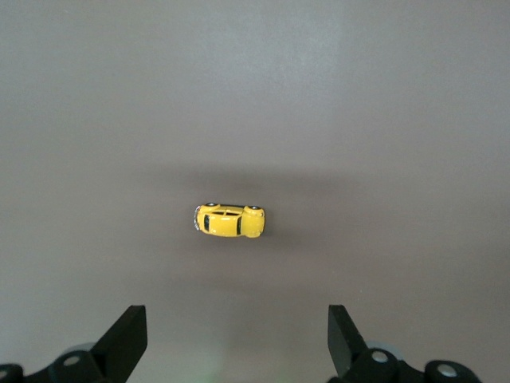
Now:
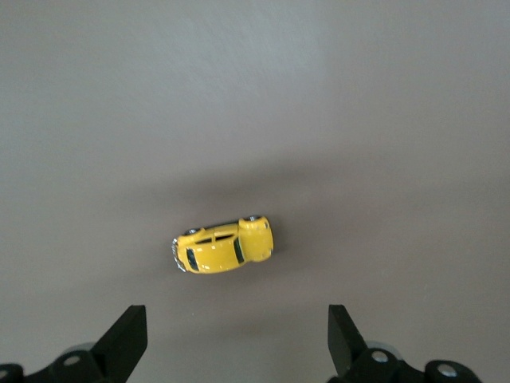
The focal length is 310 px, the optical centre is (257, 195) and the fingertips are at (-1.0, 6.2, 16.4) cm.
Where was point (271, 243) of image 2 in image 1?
[262, 227]
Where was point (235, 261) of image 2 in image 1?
[234, 232]
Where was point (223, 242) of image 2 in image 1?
[230, 217]
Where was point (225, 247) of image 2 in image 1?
[230, 221]
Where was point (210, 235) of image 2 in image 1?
[223, 210]
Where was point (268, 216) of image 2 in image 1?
[266, 209]
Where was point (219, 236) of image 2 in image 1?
[229, 212]
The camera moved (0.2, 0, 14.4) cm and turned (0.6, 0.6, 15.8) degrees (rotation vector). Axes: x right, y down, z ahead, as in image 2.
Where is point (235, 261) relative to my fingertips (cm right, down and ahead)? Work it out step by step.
In image 1: (234, 232)
Lens distortion: small
Without the rotation = (234, 232) rotated by (-0.6, -0.6, -15.8) degrees = (242, 241)
Shift in y = 241 - 261 = -20 px
Pixels from centre = 241 - 195 = 46 px
Depth = (focal length * move down - pixels from centre * move ahead) / shift = (310 * 0 - 46 * 14.4) / (-20) = (0 - 662.4) / (-20) = -662.4 / (-20) = 33.1 cm
Right of the camera = (x - centre x) * depth / focal length = (235 - 257) * 33.1 / 310 = -2.3 cm
Down from the camera = (y - centre y) * depth / focal length = (261 - 195) * 33.1 / 310 = 7.0 cm
Offset = (right, down, depth) - fingertips = (-2.3, 7.0, 33.1) - (-1.0, 6.2, 16.4) = (-1.3, 0.8, 16.7) cm
Would closing now pinch that exact spot? no
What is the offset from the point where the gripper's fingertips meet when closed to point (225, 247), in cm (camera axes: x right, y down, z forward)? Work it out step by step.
In image 1: (230, 221)
Lens distortion: small
Without the rotation = (230, 221) rotated by (-0.6, -0.6, -15.8) degrees = (235, 231)
Shift in y = 231 - 247 = -16 px
Pixels from centre = 231 - 195 = 36 px
Depth = (focal length * move down - pixels from centre * move ahead) / shift = (310 * 0 - 36 * 14.4) / (-16) = (0 - 518.4) / (-16) = -518.4 / (-16) = 32.4 cm
Right of the camera = (x - centre x) * depth / focal length = (225 - 257) * 32.4 / 310 = -3.3 cm
Down from the camera = (y - centre y) * depth / focal length = (247 - 195) * 32.4 / 310 = 5.4 cm
Offset = (right, down, depth) - fingertips = (-3.3, 5.4, 32.4) - (-1.0, 6.2, 16.4) = (-2.3, -0.8, 16.0) cm
Would closing now pinch that exact spot? no
